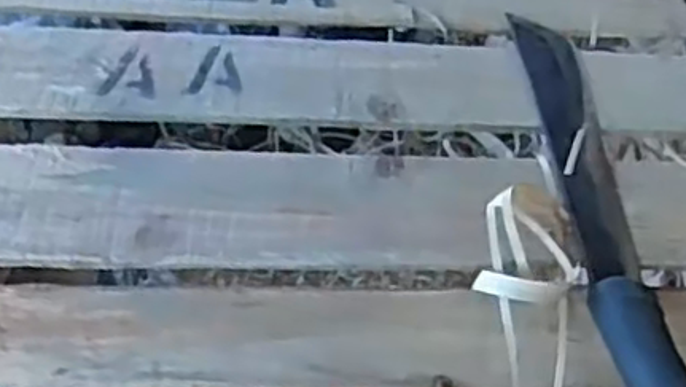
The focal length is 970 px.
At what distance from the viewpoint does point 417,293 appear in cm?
54.2

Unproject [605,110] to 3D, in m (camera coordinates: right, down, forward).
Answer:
(0.175, -0.055, 0.643)

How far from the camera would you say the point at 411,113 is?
0.634 metres

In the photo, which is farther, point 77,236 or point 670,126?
point 670,126

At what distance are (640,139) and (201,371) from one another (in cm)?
31.5

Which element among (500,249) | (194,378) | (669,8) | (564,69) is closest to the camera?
(500,249)

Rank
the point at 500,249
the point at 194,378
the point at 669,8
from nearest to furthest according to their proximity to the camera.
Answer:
1. the point at 500,249
2. the point at 194,378
3. the point at 669,8

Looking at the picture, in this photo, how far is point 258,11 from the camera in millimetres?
718

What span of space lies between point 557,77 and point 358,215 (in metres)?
0.197

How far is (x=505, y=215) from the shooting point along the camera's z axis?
53.0 centimetres

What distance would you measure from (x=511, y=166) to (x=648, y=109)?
0.394 ft

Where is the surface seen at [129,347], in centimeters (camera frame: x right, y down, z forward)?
(-12.4, 9.0, 56.2)

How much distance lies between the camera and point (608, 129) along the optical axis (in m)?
0.629

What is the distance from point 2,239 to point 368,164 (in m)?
0.216

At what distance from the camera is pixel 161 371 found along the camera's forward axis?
0.581m

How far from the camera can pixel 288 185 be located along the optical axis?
1.878 ft

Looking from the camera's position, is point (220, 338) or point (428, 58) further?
point (428, 58)

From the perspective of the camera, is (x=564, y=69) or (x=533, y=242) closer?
(x=533, y=242)

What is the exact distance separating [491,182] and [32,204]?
0.267 m

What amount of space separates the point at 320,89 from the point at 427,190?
0.381 ft

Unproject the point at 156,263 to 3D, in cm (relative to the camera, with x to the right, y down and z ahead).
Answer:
(-10.2, 3.9, 53.0)

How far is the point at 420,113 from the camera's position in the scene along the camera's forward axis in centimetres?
63.4

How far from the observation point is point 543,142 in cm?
60.8
